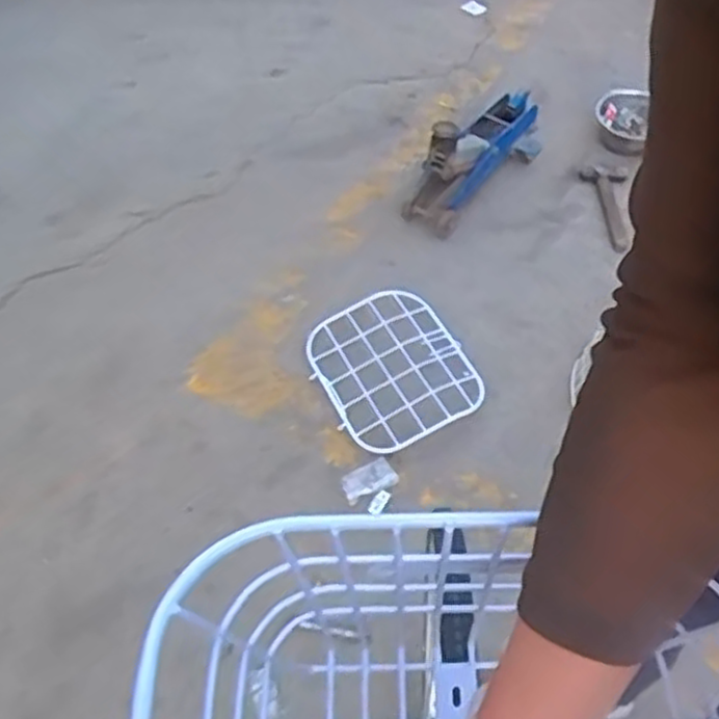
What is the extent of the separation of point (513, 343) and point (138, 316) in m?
0.77

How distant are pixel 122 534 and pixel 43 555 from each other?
0.409 ft

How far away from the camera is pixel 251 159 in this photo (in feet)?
6.25

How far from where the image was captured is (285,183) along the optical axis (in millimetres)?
1860

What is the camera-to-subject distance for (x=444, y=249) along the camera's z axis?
5.489 feet

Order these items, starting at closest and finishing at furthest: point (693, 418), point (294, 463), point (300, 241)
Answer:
point (693, 418), point (294, 463), point (300, 241)

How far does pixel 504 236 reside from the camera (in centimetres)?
170.6

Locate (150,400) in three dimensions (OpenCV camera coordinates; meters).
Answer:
(-0.414, 0.082, 1.568)

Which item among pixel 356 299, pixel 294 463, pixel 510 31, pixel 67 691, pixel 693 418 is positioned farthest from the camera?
pixel 510 31

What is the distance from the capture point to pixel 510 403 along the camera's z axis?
57.43 inches

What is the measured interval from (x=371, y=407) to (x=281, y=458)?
0.622ft

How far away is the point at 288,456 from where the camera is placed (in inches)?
56.19

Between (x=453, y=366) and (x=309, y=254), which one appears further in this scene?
(x=309, y=254)

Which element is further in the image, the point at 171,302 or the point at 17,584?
the point at 171,302

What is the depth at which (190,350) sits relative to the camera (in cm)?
162.9

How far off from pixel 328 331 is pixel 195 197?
0.53 m

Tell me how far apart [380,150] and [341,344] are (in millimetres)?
687

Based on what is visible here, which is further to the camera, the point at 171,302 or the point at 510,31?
the point at 510,31

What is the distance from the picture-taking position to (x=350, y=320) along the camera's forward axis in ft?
5.11

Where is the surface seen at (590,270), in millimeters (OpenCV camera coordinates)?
(494, -189, 1649)

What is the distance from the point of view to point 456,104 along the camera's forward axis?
1.98 metres

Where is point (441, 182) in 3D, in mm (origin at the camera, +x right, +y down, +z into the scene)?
(180, -387, 1710)

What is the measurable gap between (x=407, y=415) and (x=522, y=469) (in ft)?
0.75
